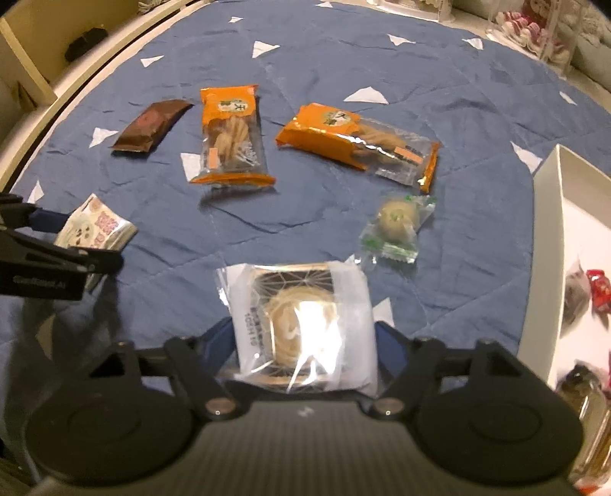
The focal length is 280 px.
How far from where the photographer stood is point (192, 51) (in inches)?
11.95

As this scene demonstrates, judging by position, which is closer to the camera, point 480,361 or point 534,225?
point 480,361

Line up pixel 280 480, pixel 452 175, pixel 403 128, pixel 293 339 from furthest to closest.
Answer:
1. pixel 403 128
2. pixel 452 175
3. pixel 293 339
4. pixel 280 480

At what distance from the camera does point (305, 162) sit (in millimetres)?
227

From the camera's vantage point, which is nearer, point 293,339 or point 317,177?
point 293,339

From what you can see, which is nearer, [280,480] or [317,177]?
[280,480]

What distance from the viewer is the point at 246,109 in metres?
0.23

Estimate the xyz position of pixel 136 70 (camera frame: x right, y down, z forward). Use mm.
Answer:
(-253, -282, 296)

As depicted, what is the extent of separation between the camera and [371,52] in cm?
28.6

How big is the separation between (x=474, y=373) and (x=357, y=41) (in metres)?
0.41

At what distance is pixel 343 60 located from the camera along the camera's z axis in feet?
0.93

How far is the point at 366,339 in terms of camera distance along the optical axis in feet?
0.41

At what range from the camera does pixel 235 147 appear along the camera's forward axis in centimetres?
20.8

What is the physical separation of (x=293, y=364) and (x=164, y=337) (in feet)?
0.34

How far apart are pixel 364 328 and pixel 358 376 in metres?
0.02

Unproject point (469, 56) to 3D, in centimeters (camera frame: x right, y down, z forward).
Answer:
(23.2, -28.8, 27.5)

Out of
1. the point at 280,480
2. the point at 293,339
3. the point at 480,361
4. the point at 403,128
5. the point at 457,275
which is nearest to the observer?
the point at 280,480

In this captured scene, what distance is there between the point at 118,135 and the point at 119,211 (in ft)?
0.37

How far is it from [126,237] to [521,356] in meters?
0.31

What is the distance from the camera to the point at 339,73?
10.73 inches

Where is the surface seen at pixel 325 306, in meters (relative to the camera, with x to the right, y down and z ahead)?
(0.009, 0.022, 0.131)

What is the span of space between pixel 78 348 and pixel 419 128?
1.154 ft

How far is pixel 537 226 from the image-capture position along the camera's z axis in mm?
178
